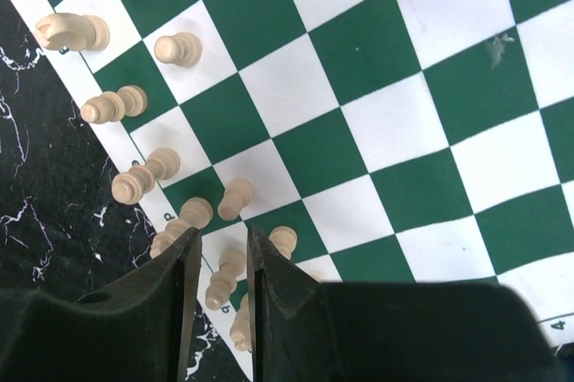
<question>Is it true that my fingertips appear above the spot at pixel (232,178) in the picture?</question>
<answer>nope</answer>
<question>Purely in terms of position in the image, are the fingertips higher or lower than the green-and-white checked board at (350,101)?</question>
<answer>lower</answer>
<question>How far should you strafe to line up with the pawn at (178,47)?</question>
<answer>left 2 centimeters</answer>
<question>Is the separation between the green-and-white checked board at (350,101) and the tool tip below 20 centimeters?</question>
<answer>yep</answer>
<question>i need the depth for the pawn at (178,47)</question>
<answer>roughly 15 centimeters</answer>
